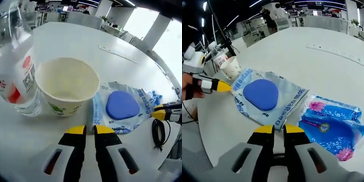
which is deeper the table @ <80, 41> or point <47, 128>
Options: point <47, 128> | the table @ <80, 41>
the table @ <80, 41>
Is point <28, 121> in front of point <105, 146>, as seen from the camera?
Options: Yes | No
No
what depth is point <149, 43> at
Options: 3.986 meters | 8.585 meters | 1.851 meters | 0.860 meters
1.851 meters
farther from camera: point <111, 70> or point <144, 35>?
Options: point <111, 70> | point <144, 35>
point <144, 35>
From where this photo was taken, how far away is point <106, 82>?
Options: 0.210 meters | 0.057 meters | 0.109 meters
0.210 meters
